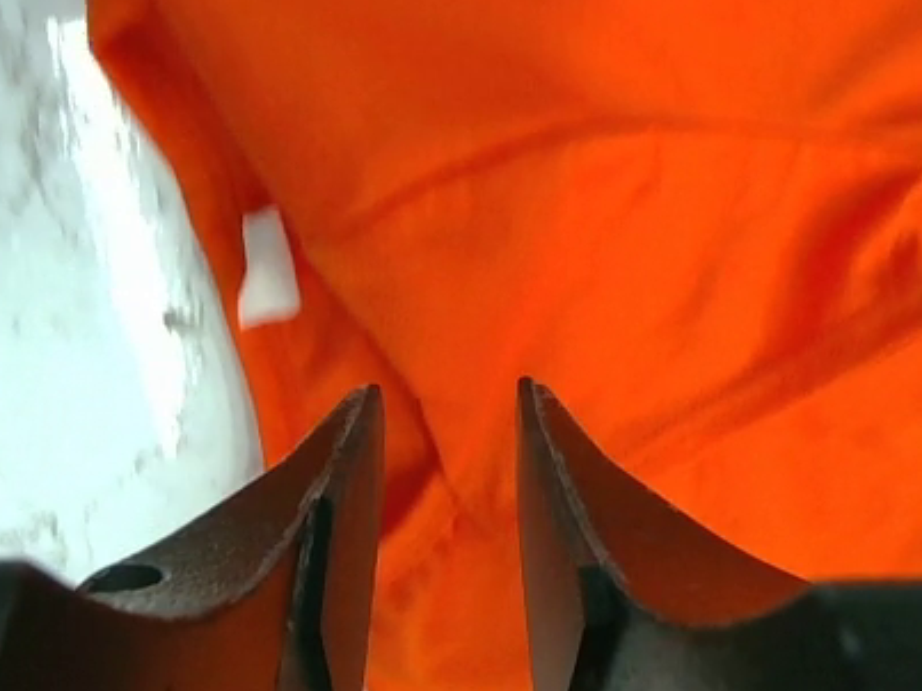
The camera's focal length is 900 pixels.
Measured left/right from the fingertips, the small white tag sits 1.7 in left.
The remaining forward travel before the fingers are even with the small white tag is 2.6 in.
